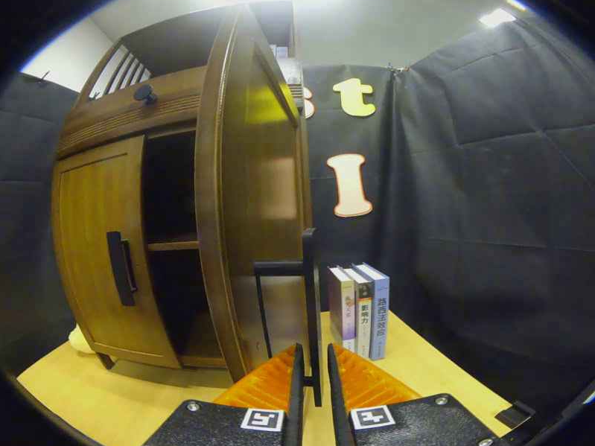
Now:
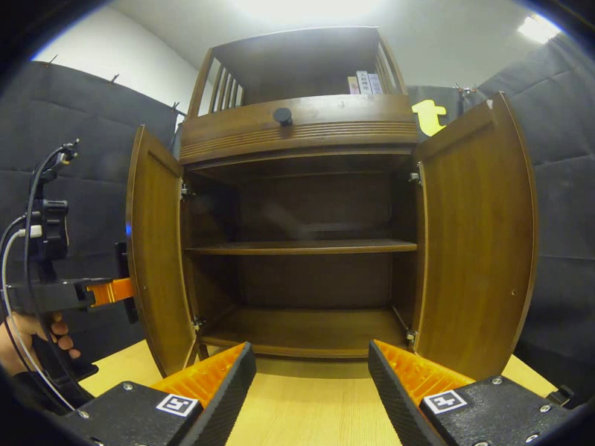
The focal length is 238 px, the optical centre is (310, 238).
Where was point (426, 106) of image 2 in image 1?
[351, 84]
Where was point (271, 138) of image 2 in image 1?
[134, 120]
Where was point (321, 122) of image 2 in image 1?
[184, 96]
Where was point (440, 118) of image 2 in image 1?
[365, 96]
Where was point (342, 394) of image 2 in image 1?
hidden
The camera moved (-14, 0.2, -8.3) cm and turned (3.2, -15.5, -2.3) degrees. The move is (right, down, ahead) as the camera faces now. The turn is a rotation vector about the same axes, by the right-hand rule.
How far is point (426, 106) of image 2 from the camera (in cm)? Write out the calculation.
Match in image 1: (351, 84)
Lens distortion: too large to triangulate
Depth by eye ≈ 101.8 cm
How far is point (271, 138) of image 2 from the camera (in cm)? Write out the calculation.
Match in image 1: (134, 120)
Lens distortion: too large to triangulate
Depth by eye ≈ 46.9 cm
